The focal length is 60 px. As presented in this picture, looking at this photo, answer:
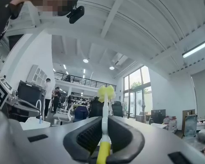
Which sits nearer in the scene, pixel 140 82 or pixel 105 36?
pixel 105 36

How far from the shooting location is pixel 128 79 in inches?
247.46

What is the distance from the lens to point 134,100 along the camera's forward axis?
489.8cm

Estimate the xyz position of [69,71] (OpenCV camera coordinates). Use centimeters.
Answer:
(-365.3, -117.7, 663.1)

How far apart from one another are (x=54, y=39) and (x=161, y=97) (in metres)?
8.721

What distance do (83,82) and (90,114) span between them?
224.60 inches

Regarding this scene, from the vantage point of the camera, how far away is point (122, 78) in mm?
7096

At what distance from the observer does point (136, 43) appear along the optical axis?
1.517 meters

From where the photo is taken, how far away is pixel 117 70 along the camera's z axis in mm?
7365

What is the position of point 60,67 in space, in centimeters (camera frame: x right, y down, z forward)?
(-450.3, -157.5, 624.3)

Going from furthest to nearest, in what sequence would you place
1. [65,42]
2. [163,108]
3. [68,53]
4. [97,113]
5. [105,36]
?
[68,53] > [65,42] > [163,108] > [97,113] > [105,36]

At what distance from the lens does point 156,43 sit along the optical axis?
52.20 inches

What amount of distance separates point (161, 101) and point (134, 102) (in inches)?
96.39

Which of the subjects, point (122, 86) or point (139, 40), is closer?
point (139, 40)

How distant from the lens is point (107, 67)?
714.0cm

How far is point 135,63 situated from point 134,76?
1305mm

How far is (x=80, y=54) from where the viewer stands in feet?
19.157
